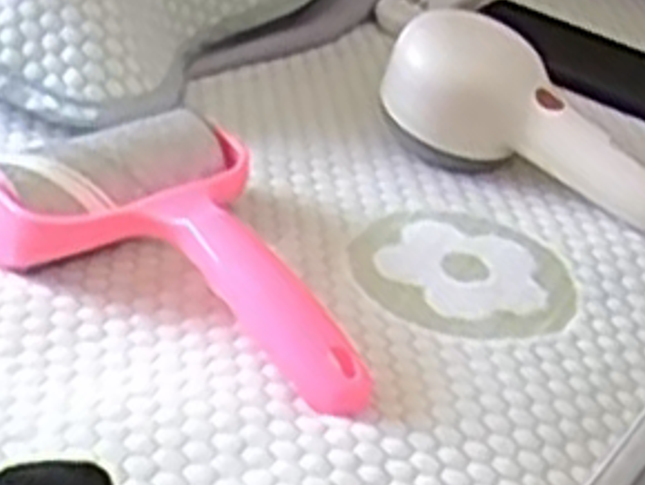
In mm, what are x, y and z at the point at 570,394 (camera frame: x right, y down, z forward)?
(102, 63, 566)

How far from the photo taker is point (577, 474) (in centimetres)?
53.3

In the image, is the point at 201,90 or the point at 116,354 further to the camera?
the point at 201,90

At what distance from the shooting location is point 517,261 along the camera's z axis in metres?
0.645

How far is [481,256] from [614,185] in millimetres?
86

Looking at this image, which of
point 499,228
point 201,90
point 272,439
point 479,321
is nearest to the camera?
point 272,439

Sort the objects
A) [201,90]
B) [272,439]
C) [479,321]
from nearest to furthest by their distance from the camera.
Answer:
[272,439] < [479,321] < [201,90]

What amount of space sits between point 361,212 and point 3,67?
0.641 feet

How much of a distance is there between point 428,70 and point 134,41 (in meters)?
0.154

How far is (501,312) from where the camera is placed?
60.9 cm

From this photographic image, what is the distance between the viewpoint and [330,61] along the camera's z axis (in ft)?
2.726

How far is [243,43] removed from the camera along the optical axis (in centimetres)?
82.5

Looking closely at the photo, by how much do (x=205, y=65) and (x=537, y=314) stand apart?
284 mm

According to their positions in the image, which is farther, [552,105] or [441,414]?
[552,105]

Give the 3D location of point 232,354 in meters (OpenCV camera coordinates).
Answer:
(-0.036, 0.045, 0.565)

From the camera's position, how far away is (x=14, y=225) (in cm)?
59.5

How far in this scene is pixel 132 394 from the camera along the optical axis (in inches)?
21.28

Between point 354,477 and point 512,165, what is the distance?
0.824 feet

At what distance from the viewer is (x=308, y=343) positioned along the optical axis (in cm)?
55.4

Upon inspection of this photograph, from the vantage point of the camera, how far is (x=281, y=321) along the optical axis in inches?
21.98

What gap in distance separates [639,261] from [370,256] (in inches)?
5.20

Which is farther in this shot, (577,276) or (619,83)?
(619,83)

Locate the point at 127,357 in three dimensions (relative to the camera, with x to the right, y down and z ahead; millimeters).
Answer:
(-77, 46, 563)
